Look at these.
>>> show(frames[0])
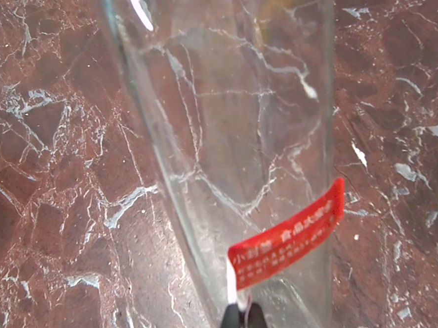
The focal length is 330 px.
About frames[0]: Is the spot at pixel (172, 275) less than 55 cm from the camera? yes
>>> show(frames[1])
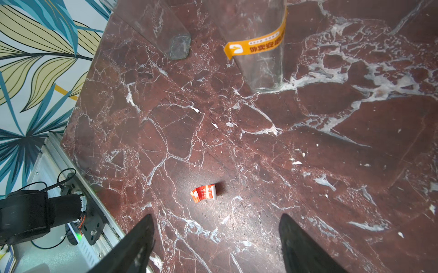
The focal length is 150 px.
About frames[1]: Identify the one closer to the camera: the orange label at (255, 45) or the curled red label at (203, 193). The closer one is the orange label.
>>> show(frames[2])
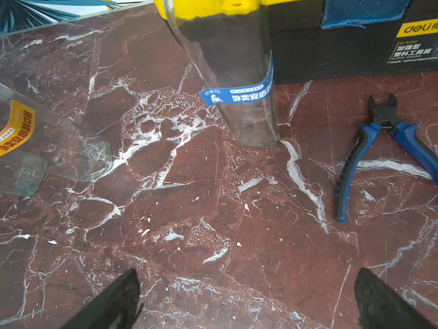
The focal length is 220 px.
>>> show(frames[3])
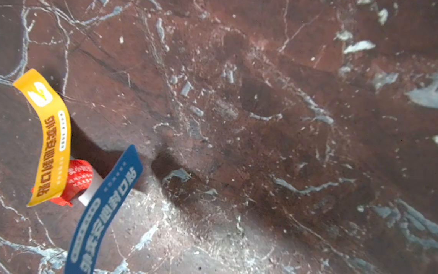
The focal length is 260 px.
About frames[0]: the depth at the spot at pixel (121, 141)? Roughly 27.7 cm.
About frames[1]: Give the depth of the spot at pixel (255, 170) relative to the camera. I'd say 24.7 cm.
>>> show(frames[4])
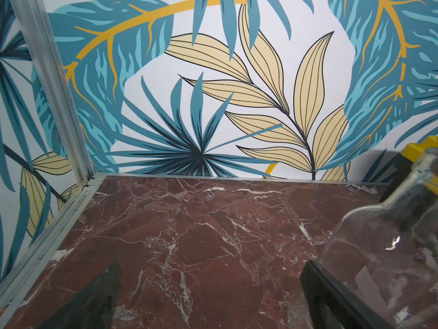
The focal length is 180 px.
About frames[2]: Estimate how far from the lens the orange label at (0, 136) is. Around 22.9 cm.
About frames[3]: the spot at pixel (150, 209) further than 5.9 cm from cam yes
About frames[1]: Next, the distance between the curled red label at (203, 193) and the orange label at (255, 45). That's roughly 23.0 cm.
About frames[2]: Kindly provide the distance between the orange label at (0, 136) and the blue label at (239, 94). Somewhere around 22.9 cm.
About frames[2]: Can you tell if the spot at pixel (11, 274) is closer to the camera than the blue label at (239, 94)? no
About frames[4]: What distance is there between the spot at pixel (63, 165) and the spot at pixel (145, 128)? I'd say 21.2 cm.
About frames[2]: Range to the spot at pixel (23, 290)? It's roughly 33.0 cm from the lens.
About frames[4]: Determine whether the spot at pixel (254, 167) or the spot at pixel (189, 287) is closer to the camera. The spot at pixel (189, 287) is closest.
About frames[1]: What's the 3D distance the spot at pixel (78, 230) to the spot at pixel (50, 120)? Best guess: 37.0 cm.
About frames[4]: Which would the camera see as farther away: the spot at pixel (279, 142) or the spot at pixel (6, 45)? Looks like the spot at pixel (279, 142).
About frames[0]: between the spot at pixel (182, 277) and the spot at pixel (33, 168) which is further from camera I think the spot at pixel (33, 168).
